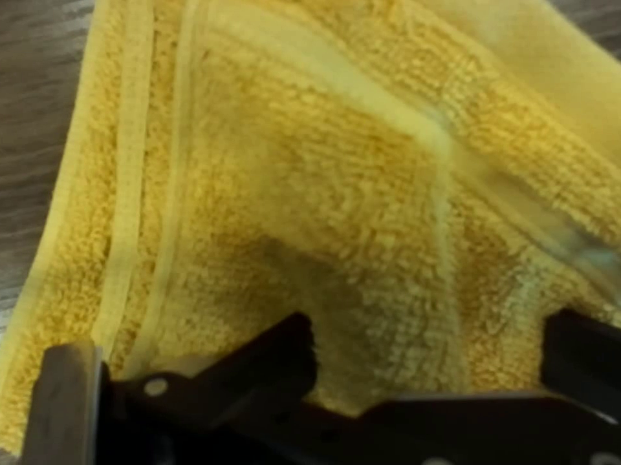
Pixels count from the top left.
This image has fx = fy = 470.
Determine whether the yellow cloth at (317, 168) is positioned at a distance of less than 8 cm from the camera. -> No.
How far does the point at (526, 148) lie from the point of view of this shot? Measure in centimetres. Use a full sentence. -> From the lens, the point at (526, 148) is about 12 cm away.
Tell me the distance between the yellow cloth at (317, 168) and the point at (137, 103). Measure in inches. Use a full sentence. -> Taking depth into account, the yellow cloth at (317, 168) and the point at (137, 103) are 2 in apart.
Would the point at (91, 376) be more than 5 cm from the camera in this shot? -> Yes.
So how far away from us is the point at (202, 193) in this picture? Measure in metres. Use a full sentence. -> The point at (202, 193) appears at a camera distance of 0.13 m.
